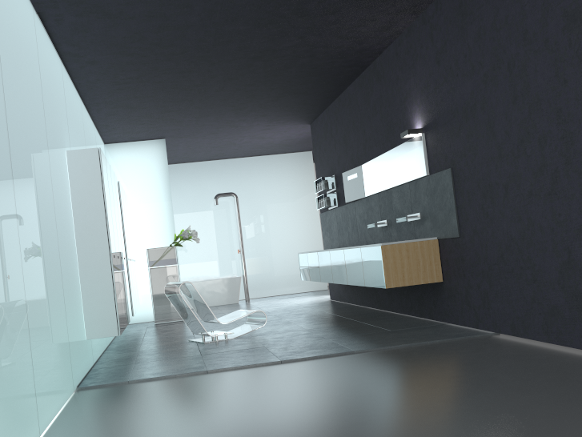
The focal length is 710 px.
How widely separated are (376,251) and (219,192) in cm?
1030

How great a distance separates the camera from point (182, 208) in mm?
18593

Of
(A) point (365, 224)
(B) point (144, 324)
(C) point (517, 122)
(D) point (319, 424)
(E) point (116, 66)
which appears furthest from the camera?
(B) point (144, 324)

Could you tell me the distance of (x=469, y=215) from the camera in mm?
7971

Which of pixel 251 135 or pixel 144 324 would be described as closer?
pixel 144 324

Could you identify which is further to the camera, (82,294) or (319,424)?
(82,294)

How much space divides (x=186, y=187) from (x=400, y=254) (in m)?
10.7

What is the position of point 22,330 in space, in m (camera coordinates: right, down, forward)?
(-1.83, 0.76, 4.71)

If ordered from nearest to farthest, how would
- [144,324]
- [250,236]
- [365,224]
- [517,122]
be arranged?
1. [517,122]
2. [365,224]
3. [144,324]
4. [250,236]

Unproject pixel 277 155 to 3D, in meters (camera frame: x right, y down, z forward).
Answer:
(-0.37, -1.68, 19.13)

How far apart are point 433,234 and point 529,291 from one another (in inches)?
90.1

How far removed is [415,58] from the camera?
9097 mm

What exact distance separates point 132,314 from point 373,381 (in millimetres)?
6546

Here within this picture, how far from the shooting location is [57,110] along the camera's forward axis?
7833 millimetres

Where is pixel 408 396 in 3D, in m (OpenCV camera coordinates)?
(0.84, 1.27, 5.07)

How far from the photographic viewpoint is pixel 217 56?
9429 mm

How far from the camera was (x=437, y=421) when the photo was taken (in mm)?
4301

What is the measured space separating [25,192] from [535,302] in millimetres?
4647

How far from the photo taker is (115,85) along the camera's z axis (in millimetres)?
10203

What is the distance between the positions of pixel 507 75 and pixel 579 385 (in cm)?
317

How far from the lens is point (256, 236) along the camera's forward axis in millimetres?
18877

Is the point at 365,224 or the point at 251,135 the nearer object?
the point at 365,224

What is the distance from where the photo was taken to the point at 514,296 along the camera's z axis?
7138 millimetres
